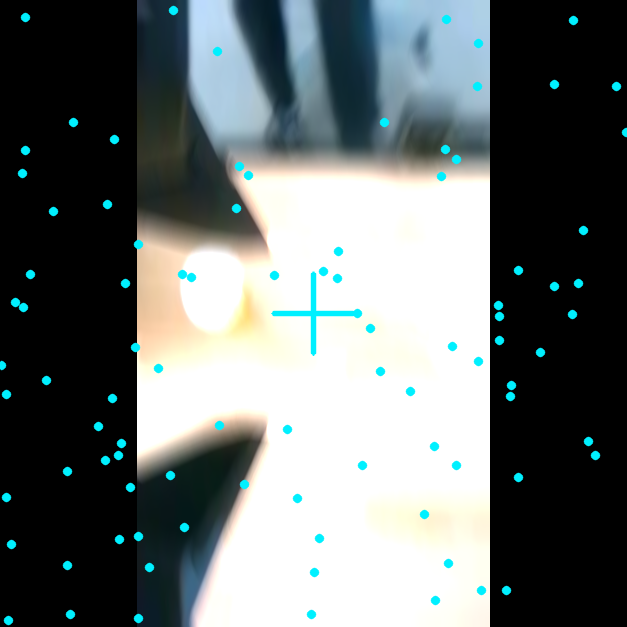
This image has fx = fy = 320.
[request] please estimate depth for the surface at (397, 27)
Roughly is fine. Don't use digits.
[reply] thirty-six centimetres
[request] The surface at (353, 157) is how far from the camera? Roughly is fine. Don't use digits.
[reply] thirty-three centimetres
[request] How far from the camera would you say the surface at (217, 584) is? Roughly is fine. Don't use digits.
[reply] twenty-six centimetres
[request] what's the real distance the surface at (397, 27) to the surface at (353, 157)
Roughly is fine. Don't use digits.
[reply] eighteen centimetres
